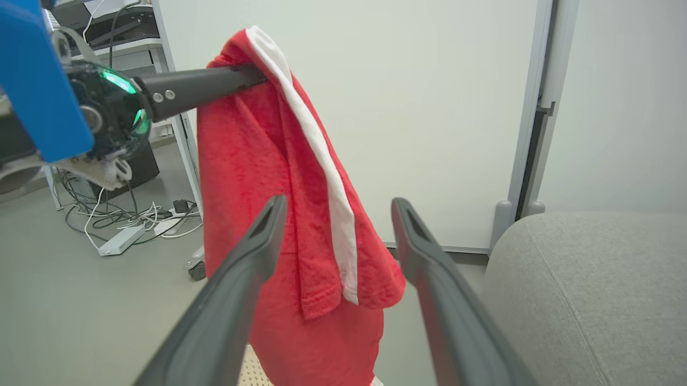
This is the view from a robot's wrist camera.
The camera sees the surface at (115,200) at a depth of 1656 mm.
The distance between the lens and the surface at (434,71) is 620 mm.
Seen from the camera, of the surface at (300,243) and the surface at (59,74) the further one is the surface at (300,243).
